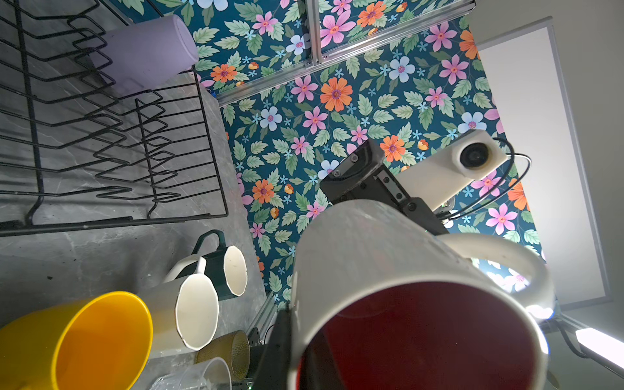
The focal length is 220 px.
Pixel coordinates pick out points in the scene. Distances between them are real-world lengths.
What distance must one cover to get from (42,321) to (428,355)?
0.924 feet

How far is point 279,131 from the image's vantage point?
0.841 metres

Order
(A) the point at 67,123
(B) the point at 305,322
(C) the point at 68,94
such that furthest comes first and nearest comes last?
(C) the point at 68,94
(A) the point at 67,123
(B) the point at 305,322

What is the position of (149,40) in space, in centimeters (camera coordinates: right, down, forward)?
(-20.7, -20.3, 30.0)

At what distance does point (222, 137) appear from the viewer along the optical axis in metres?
0.758

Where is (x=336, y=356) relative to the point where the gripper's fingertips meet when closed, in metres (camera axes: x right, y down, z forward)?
(0.021, 0.029, 0.022)

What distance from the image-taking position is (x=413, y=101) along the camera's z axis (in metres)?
0.779

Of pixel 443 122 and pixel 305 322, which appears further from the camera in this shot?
pixel 443 122

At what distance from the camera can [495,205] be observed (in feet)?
2.420

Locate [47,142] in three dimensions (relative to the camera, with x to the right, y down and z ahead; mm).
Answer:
(-298, -61, 257)

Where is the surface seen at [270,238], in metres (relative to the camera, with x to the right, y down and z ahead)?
(-0.112, 0.147, 0.849)

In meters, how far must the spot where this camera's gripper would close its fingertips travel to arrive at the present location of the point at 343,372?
0.043

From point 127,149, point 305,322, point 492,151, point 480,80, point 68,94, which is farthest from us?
point 480,80

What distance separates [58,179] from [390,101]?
87.1cm

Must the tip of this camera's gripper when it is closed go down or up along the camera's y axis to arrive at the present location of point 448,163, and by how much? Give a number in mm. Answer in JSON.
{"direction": "up", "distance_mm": 81}

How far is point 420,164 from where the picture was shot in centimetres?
22.0

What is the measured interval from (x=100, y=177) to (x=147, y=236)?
0.364 feet

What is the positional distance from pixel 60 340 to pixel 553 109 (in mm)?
1321

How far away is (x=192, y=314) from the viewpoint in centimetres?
30.9

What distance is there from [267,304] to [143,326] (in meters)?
0.588

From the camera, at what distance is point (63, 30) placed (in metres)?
0.309

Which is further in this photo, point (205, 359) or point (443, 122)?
point (443, 122)

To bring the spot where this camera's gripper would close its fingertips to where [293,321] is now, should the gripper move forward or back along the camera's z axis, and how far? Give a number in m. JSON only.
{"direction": "back", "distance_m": 0.019}

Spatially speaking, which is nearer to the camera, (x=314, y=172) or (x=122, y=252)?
(x=122, y=252)

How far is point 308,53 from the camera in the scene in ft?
2.520

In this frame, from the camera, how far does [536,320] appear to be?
83mm

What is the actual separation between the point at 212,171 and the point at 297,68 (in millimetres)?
480
